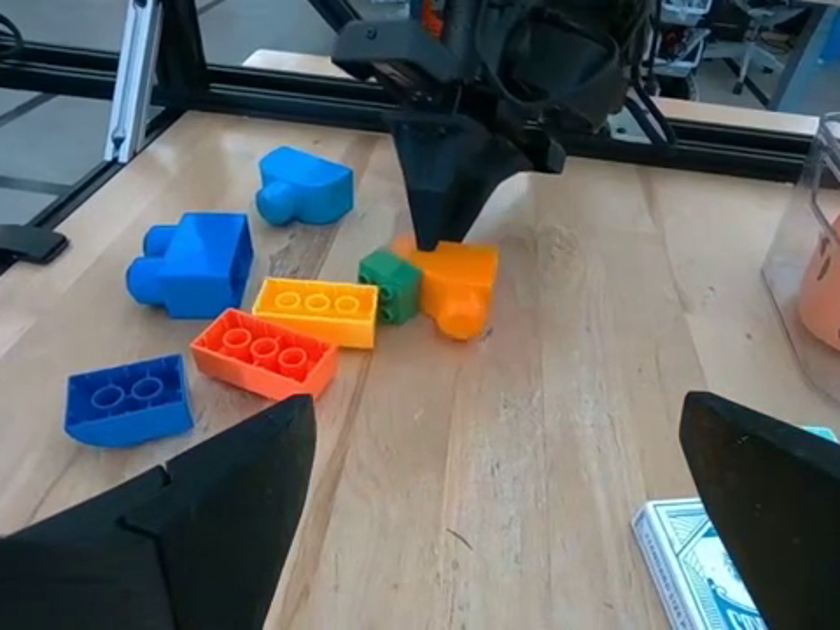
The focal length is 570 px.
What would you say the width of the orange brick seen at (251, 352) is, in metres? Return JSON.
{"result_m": 0.036}
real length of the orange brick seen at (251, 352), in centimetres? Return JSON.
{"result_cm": 6.8}
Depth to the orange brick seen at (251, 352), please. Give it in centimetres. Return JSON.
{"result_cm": 28.1}
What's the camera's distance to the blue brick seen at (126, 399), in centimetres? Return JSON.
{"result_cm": 25.1}
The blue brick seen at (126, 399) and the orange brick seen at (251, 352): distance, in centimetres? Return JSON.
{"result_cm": 5.8}
